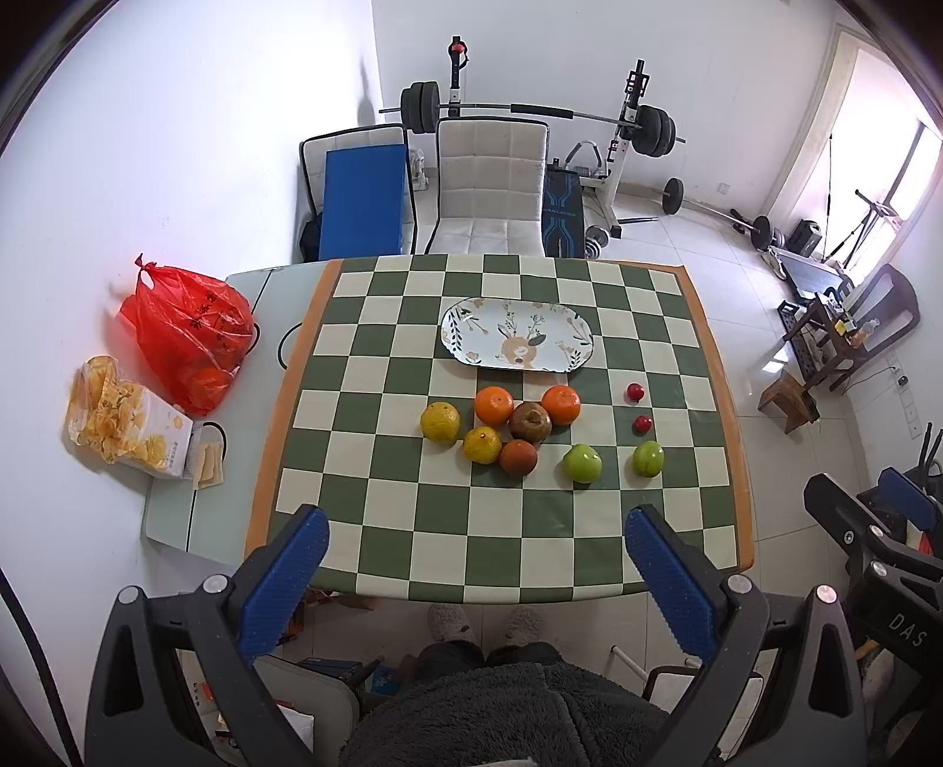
Input: A slot cut to match the width of the yellow fruit near column 440, row 422 is used for the oval plate near column 508, row 334. Is the slot too wide or too narrow for it?
(1) too wide
(2) too narrow
Output: (2)
Input: If this photo were mirrored left to right, would the red plastic bag near column 191, row 323 end up on the right half?
(1) yes
(2) no
Output: (1)
Input: Is it a mistake to try to cover the yellow fruit near column 440, row 422 with a cloth cut exactly to the outline of the oval plate near column 508, row 334?
(1) no
(2) yes
Output: (1)
Input: To centre the red plastic bag near column 191, row 323 by trimming the frame, which side should I trim, right or left?
(1) left
(2) right
Output: (2)
